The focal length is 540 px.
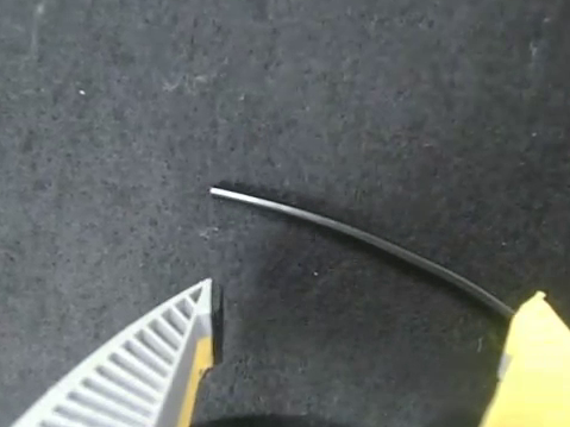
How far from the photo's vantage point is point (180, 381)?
0.314ft

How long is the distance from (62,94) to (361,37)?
0.241ft

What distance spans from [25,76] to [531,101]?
0.12m

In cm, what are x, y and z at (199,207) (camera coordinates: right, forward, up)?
(-2.1, 13.4, 0.1)

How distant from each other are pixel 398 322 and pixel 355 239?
2.4cm

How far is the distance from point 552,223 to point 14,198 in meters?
0.13

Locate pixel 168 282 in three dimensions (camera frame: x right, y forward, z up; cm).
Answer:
(-3.0, 13.6, -1.8)

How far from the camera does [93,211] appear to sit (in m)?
0.13

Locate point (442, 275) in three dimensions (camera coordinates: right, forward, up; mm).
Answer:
(39, 139, -15)

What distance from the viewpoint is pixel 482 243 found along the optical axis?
0.14 meters

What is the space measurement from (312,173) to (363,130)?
1.6 cm

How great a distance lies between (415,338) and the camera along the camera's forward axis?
0.14 metres

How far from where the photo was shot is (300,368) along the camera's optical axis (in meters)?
0.14

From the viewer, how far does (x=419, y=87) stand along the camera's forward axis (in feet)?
0.44

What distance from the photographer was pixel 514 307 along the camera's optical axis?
5.56 inches

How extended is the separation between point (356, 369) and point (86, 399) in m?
0.08

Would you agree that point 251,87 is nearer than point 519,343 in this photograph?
No

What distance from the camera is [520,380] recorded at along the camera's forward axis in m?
0.10

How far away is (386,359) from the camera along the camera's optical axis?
0.14m

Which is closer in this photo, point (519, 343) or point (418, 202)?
point (519, 343)

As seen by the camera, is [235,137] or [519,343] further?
[235,137]
